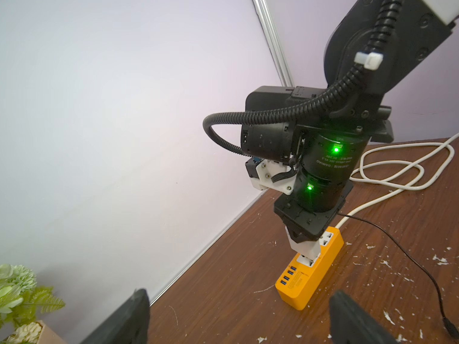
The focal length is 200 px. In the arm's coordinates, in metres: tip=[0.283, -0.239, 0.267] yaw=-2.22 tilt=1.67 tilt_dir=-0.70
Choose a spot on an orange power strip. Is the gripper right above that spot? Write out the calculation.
Orange power strip: at (298, 283)
Going straight down, the gripper lands: below the picture
Offset right in the picture ≈ 0.006 m
Offset up in the picture ≈ 0.188 m
Picture right, in the arm's axes = (cos(yaw), sin(yaw)) = (cos(-2.22), sin(-2.22)) = (-0.605, -0.797)
Picture up, in the arm's axes = (-sin(yaw), cos(yaw)) = (0.797, -0.605)
Move = offset right · picture right + offset up · picture up = 0.006 · (-0.605, -0.797) + 0.188 · (0.797, -0.605) = (0.146, -0.119) m
Goal = tip + move = (0.283, -0.239) + (0.146, -0.119) = (0.429, -0.358) m
Distance to move = √(0.146² + (-0.119)²) = 0.188 m
Lined up (within 0.02 m)? 0.188 ≥ 0.02, so no
